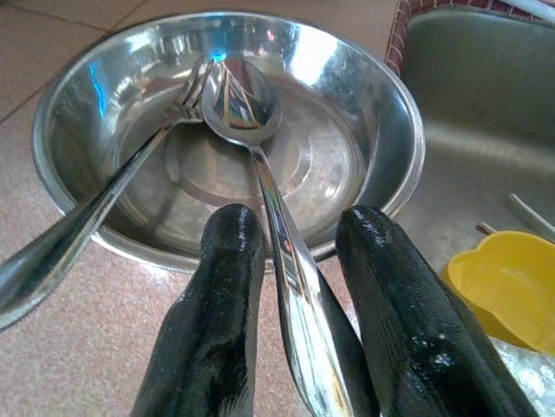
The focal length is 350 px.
the fork @ <96, 213> distance from lens = 11.8 cm
more distant of the spot at pixel <279, 29> / the spoon @ <261, 166> = the spot at pixel <279, 29>
sensor-to-spot at pixel <321, 131> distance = 18.9 cm
